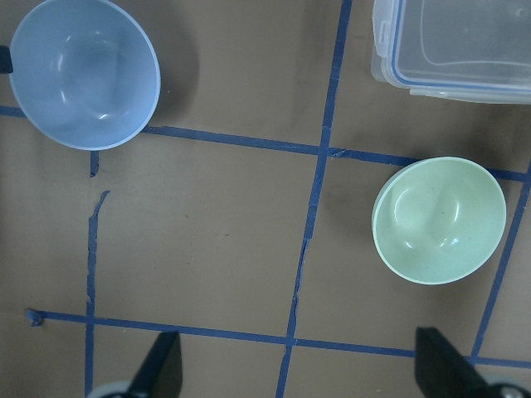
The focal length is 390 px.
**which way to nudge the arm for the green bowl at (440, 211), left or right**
Right

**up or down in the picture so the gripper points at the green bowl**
Up

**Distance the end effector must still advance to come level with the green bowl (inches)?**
11.1 in

